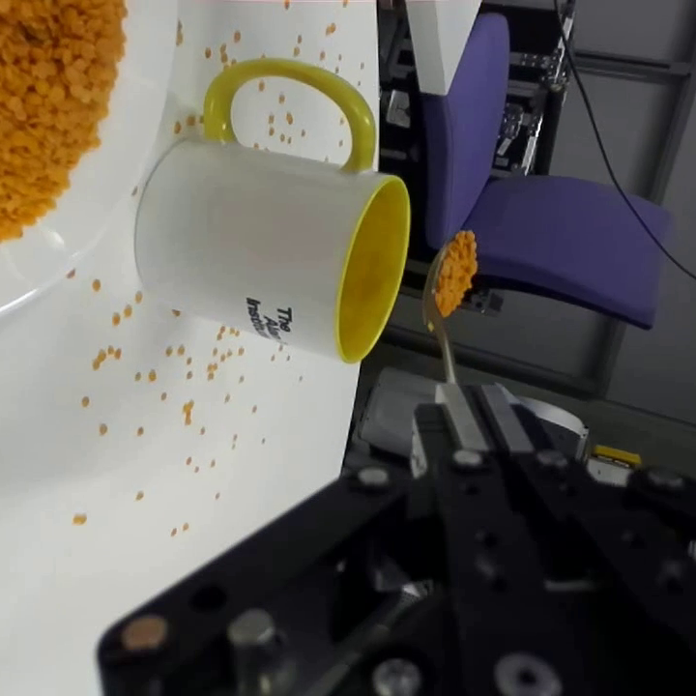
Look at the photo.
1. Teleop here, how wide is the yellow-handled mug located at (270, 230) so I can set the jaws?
Approx. 4.5 in
